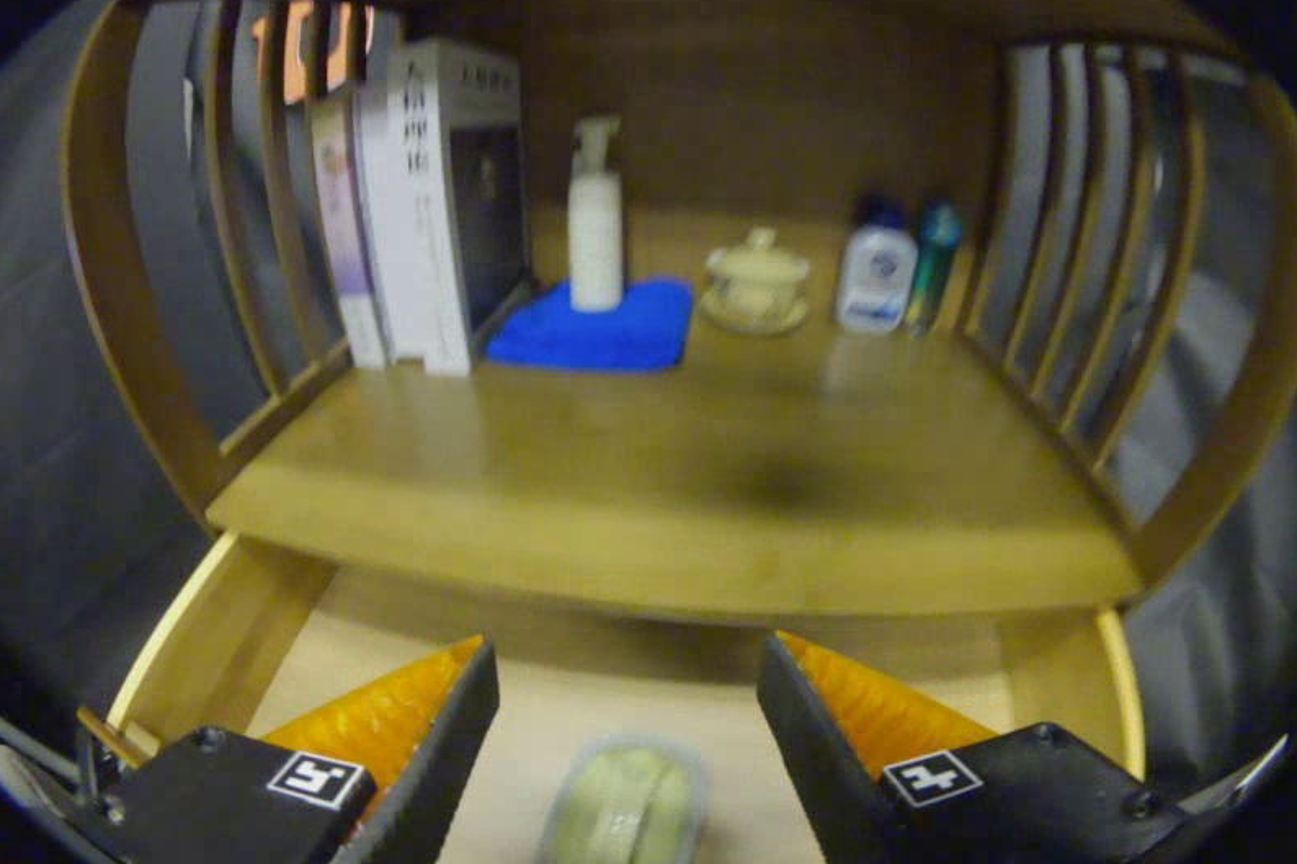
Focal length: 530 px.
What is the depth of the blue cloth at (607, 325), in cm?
36.6
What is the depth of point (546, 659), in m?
0.29
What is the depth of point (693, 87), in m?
0.34
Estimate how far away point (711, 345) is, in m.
0.36
